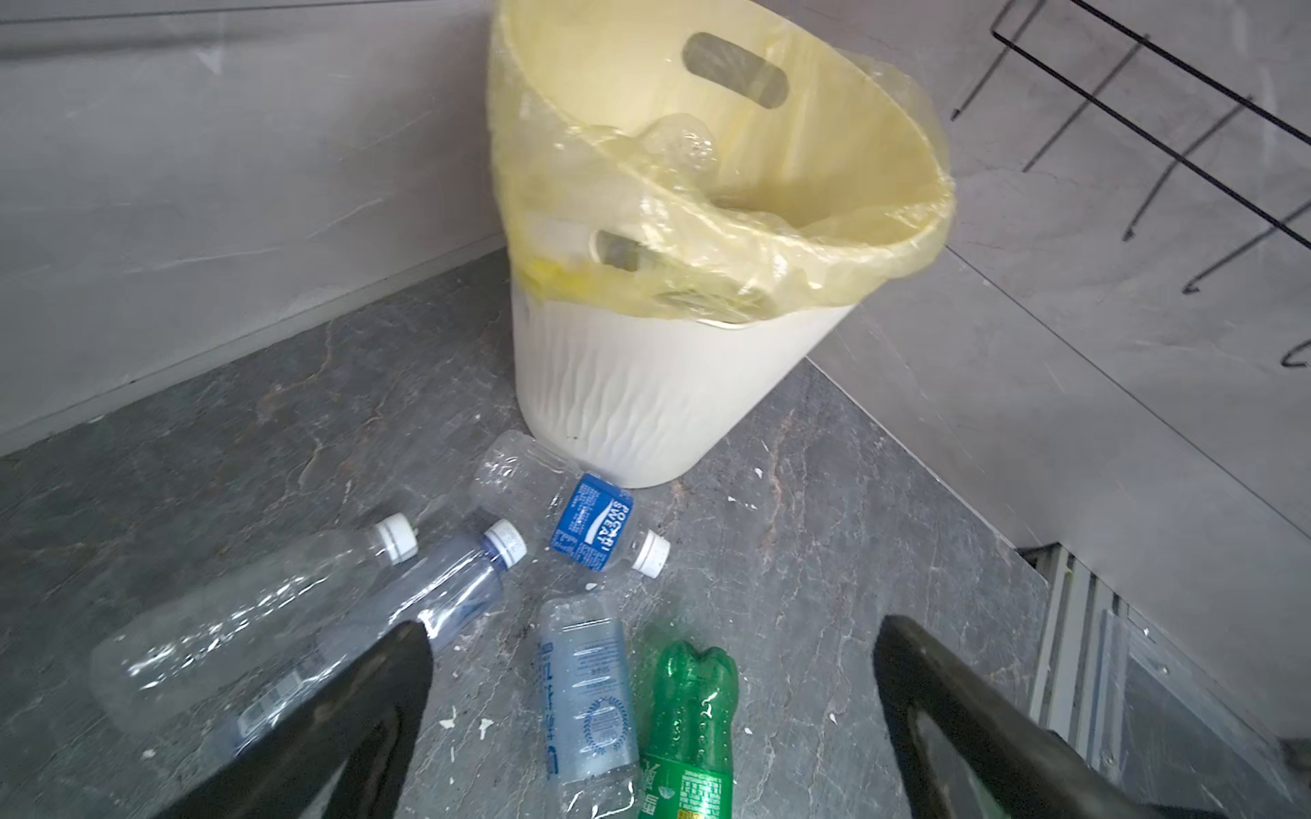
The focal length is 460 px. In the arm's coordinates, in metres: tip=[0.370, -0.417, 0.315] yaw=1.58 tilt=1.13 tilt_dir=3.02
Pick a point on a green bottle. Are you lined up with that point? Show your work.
Green bottle: pixel (689, 749)
Spot straight below the gripper: (544, 722)
Gap right in the picture ~ 0.094 m
Gap up in the picture ~ -0.013 m
Picture right, in the arm's axes = (cos(yaw), sin(yaw)) = (cos(1.58), sin(1.58)) = (-0.009, 1.000)
Picture up, in the arm's axes = (-sin(yaw), cos(yaw)) = (-1.000, -0.009)
Move = gap right * picture right + gap up * picture up = 0.094 * (-0.009, 1.000) + (-0.013) * (-1.000, -0.009) = (0.012, 0.094) m
New position = tip + move = (0.370, -0.417) + (0.012, 0.094) = (0.382, -0.323) m
Length of the move = sqrt(0.012**2 + 0.094**2) = 0.095 m
Lined up (within 0.02 m)? 0.095 >= 0.02, so no
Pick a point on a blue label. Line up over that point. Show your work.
Blue label: pixel (598, 510)
Spot straight below the gripper: (544, 722)
Gap right in the picture ~ 0.022 m
Gap up in the picture ~ 0.126 m
Picture right, in the arm's axes = (cos(yaw), sin(yaw)) = (cos(1.58), sin(1.58)) = (-0.009, 1.000)
Picture up, in the arm's axes = (-sin(yaw), cos(yaw)) = (-1.000, -0.009)
Move = gap right * picture right + gap up * picture up = 0.022 * (-0.009, 1.000) + 0.126 * (-1.000, -0.009) = (-0.126, 0.021) m
New position = tip + move = (0.370, -0.417) + (-0.126, 0.021) = (0.244, -0.396) m
Length of the move = sqrt((-0.126)**2 + 0.021**2) = 0.128 m
Lined up already (within 0.02 m)? 0.128 >= 0.02, so no
